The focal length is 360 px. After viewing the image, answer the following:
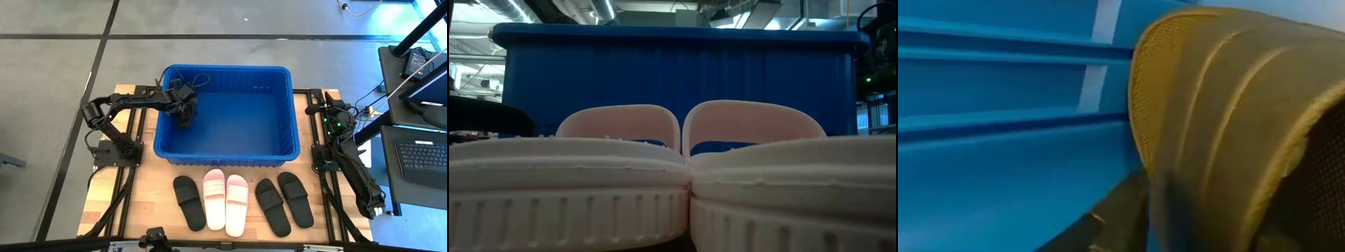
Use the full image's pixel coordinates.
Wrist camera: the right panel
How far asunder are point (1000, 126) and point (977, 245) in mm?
42

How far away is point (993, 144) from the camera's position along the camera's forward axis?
0.13m

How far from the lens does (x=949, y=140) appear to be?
0.12 meters

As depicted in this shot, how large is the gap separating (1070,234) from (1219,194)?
0.134 feet

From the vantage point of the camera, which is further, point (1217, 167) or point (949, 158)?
point (949, 158)

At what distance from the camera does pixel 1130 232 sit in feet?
0.22

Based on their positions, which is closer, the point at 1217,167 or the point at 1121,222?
the point at 1121,222

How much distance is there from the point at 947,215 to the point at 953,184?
0.01 meters

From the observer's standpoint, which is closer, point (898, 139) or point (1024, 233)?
point (898, 139)

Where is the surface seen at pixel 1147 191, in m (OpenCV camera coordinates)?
(0.006, 0.016, 0.088)

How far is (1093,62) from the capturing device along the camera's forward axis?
0.14 m

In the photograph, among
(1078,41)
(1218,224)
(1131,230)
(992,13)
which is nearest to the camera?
(1131,230)

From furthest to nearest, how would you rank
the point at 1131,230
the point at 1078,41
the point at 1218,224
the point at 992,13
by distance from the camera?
the point at 1078,41 > the point at 992,13 > the point at 1218,224 > the point at 1131,230

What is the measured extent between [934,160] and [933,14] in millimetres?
47

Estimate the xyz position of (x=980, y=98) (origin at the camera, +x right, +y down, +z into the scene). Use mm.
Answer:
(-46, -9, 120)

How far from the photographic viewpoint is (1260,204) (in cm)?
7.4

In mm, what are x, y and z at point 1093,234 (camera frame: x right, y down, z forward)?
(-5, 19, 65)

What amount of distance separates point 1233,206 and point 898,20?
0.319 feet

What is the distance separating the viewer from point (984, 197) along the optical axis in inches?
5.19

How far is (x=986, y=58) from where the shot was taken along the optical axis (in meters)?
0.11

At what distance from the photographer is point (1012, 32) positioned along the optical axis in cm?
11.5

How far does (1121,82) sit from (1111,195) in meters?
0.08

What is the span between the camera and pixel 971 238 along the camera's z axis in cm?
12.8
